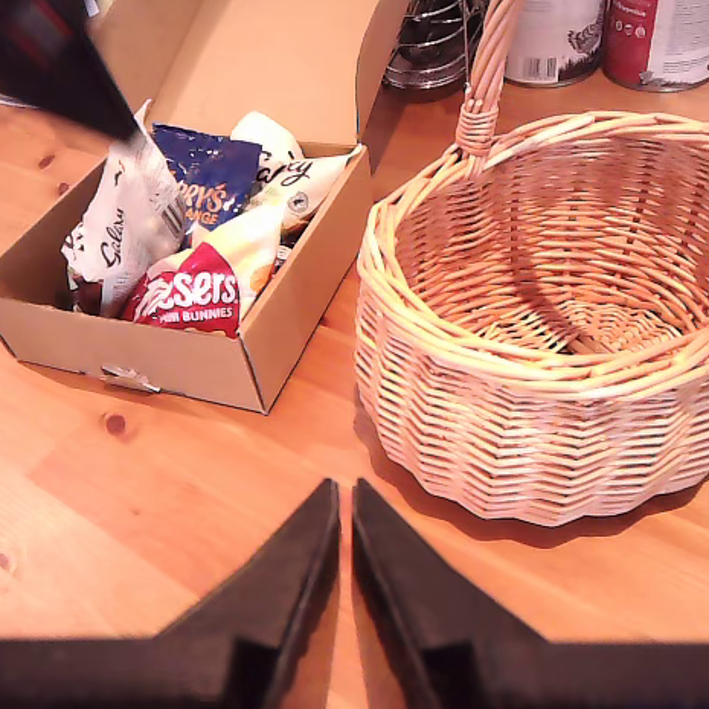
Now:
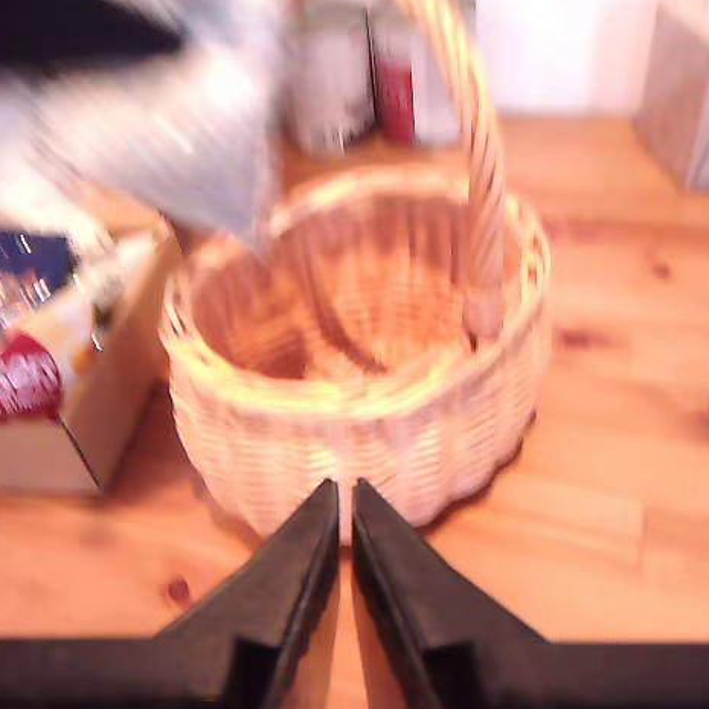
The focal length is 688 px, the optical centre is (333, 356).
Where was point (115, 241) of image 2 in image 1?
[307, 159]
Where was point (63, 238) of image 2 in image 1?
[255, 150]
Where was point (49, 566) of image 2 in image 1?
[206, 477]
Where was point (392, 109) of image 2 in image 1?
[624, 45]
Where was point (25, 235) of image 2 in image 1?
[216, 140]
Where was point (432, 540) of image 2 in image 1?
[613, 537]
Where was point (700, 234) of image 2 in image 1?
out of view
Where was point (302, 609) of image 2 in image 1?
on the gripper
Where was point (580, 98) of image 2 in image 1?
out of view
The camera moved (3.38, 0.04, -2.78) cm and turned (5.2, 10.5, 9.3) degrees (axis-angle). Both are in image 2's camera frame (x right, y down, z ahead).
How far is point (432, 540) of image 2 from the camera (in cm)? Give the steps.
Same point in image 1: (613, 537)
Lens distortion: small
Without the rotation = (613, 537) rotated by (-5.2, -10.5, -9.3) degrees = (509, 556)
Shift in x = 509 - 432 = 77 px
Pixels from centre = 509 - 333 = 176 px
Depth = (focal length × move right - pixels from centre × move ahead) / shift = (688 × 3.38 - 176 × (-2.78)) / 77 = (2325.44 - (-489.28)) / 77 = 2814.72 / 77 = 36.6 cm
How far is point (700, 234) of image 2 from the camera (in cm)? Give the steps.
Same point in image 1: out of view, so can't triangulate
Depth by eye ≈ 53.5 cm
